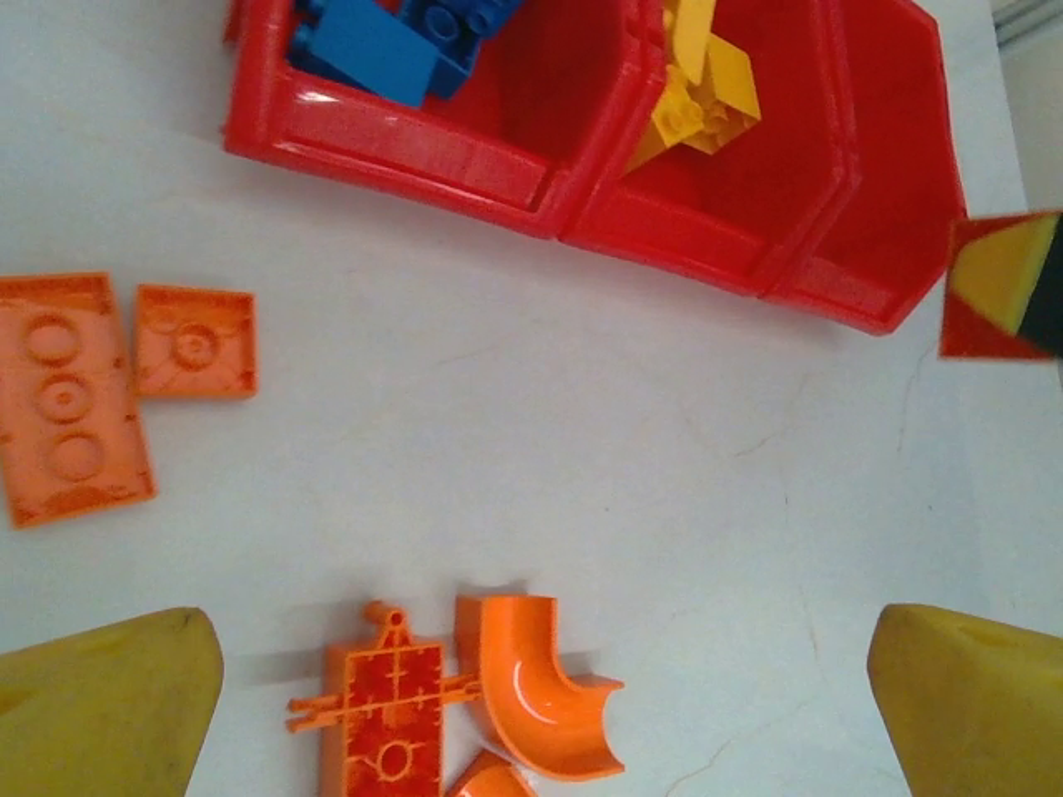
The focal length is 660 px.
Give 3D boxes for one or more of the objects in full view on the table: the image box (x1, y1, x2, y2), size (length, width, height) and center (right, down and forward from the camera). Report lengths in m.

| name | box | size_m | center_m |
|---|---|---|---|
| orange curved toy piece | [455, 596, 625, 782] | [0.085, 0.045, 0.017] | [0.000, 0.106, 0.235] |

